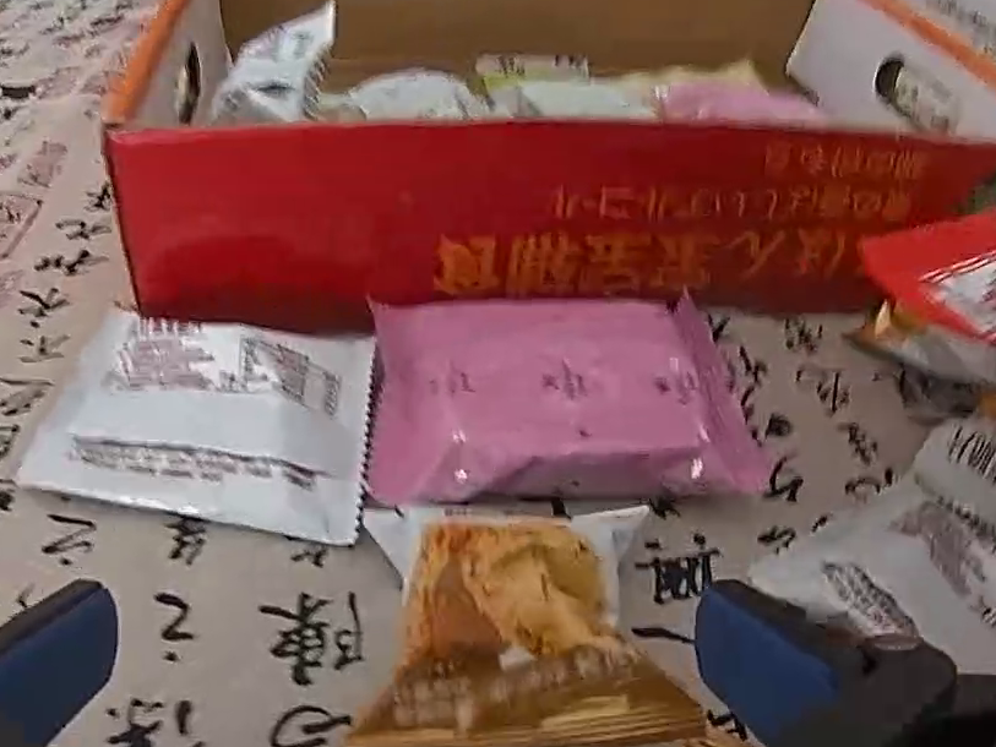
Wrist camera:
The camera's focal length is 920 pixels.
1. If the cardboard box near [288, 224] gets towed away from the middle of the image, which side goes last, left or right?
right
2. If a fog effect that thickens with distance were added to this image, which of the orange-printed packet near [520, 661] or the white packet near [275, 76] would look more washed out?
the white packet
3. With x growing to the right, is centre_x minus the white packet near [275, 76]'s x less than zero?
no
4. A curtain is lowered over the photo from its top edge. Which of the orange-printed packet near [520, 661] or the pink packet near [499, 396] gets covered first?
the pink packet
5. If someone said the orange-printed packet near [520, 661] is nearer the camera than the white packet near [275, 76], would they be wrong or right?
right
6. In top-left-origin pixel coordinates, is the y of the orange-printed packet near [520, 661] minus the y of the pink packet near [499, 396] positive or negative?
positive
